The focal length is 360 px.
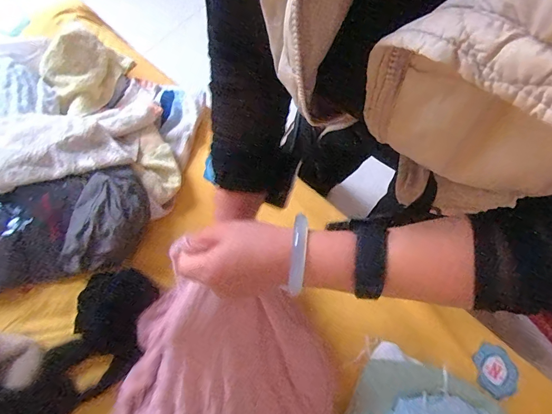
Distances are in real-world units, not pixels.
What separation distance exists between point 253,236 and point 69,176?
0.422 meters

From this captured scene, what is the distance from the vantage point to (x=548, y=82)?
0.113 meters

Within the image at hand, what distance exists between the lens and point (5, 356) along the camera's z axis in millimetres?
538

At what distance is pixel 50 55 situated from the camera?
2.117 ft

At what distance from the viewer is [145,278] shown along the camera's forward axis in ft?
2.055

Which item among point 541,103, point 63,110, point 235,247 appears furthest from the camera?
point 63,110

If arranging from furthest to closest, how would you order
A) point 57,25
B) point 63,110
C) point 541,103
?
point 57,25 → point 63,110 → point 541,103

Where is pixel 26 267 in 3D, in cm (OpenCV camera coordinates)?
(-40.9, 9.9, 58.7)

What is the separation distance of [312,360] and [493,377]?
32.5 centimetres

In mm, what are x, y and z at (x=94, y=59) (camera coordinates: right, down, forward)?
(-345, -280, 681)

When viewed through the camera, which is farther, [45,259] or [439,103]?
[45,259]

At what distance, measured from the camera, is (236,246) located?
312 millimetres

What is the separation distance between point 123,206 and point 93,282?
0.452ft

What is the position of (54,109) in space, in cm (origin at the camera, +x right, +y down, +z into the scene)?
(-39.5, -17.4, 64.0)

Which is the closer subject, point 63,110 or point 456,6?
point 456,6

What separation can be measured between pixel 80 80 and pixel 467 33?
0.705 m

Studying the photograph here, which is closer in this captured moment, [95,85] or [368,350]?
[368,350]

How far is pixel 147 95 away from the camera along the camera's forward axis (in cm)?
70.4

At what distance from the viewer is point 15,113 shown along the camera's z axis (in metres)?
0.625

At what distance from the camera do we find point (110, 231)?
573mm

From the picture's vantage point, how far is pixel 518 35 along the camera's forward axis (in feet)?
0.382

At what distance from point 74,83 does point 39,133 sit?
13.2 centimetres

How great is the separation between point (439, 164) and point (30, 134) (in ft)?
2.045
